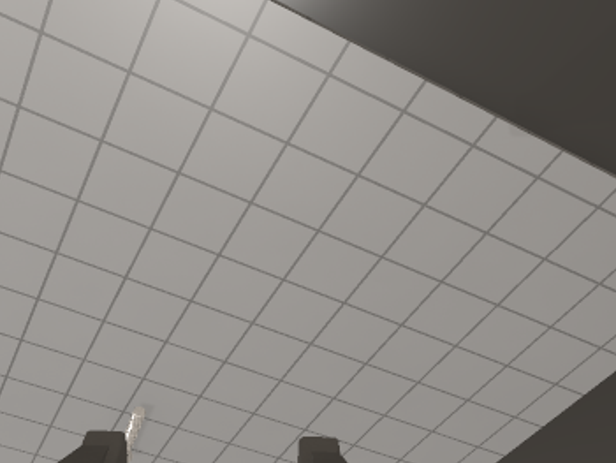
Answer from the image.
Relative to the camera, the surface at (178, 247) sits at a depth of 0.27m.
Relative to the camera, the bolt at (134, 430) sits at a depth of 0.33m.
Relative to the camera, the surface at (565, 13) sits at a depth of 0.22m.
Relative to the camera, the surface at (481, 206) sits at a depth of 0.26m.
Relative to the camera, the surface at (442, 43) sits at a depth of 0.22m.
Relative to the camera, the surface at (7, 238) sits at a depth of 0.26m.
